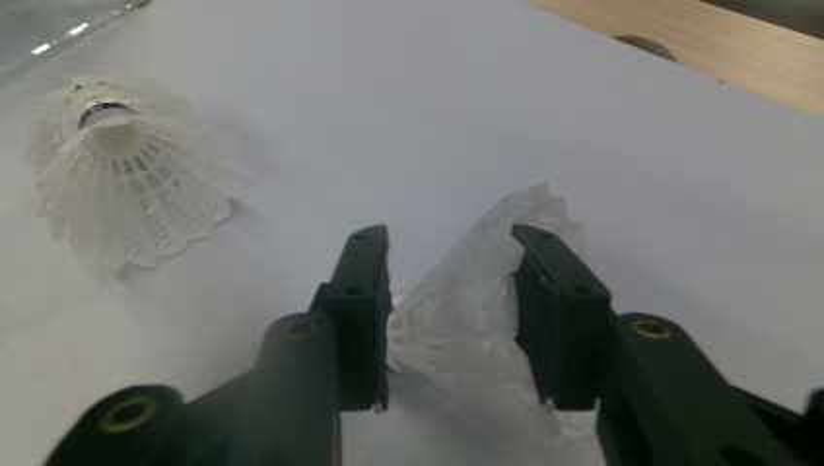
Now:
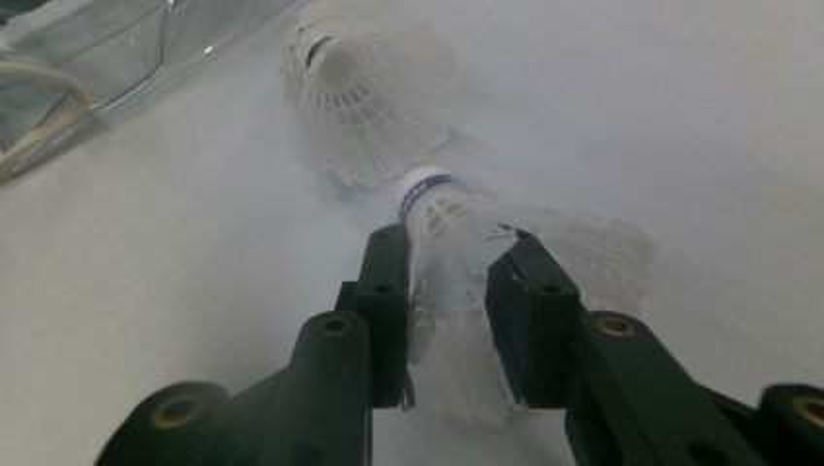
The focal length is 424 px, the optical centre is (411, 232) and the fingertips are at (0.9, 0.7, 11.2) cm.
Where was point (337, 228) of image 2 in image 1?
[112, 311]
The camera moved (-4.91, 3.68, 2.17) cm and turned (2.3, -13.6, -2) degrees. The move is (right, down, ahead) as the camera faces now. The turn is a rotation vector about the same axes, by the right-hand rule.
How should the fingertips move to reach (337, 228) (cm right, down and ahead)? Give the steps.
Same point in image 1: (112, 311)
Lens distortion: small
With the camera's turn undone = (112, 311) rotated by (-2.3, 13.6, 2) degrees = (239, 310)
Disparity in x = 239 - 337 = -98 px
Pixels from centre = 239 - 411 = -172 px
Depth = (focal length * move right - pixels from centre * move ahead) / disparity = (424 * (-4.91) - (-172) * 2.17) / (-98) = (-2081.84 - (-373.24)) / (-98) = -1708.6 / (-98) = 17.4 cm
Right of the camera = (x - centre x) * depth / focal length = (337 - 411) * 17.4 / 424 = -3.0 cm
Down from the camera = (y - centre y) * depth / focal length = (228 - 232) * 17.4 / 424 = -0.2 cm
Offset = (right, down, depth) - fingertips = (-3.0, -0.2, 17.4) - (0.9, 0.7, 11.2) = (-3.9, -0.9, 6.2) cm
Between the fingers? no
